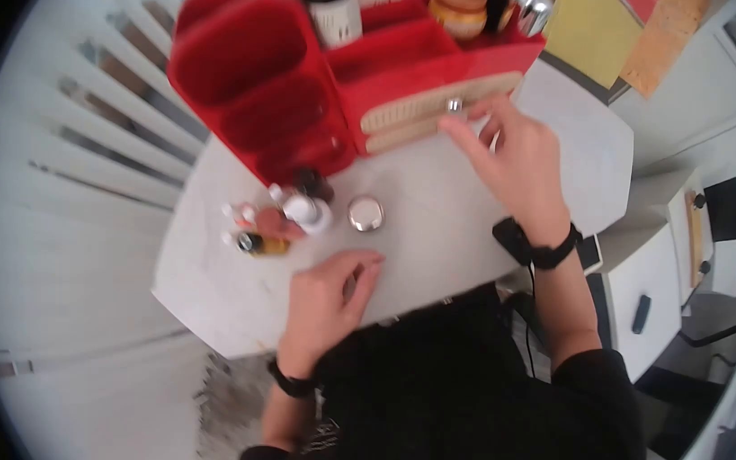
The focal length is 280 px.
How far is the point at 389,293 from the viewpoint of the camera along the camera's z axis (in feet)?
1.246

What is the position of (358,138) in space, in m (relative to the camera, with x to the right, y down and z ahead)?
(-0.012, -0.107, 0.310)

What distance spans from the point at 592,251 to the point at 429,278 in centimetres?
45.5

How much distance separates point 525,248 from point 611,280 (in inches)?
18.44

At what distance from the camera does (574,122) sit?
336 millimetres

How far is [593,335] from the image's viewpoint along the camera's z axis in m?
0.266

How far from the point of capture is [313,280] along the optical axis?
284 mm

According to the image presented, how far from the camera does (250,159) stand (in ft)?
0.952

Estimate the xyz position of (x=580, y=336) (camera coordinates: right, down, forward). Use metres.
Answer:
(0.271, 0.139, 0.258)

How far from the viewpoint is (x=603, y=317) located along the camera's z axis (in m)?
0.525

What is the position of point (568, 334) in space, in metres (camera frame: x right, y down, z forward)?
(0.251, 0.132, 0.263)

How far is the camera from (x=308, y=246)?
1.226ft

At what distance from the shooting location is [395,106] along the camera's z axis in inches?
9.93

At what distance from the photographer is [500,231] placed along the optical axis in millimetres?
309

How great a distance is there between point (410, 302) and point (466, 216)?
0.468ft
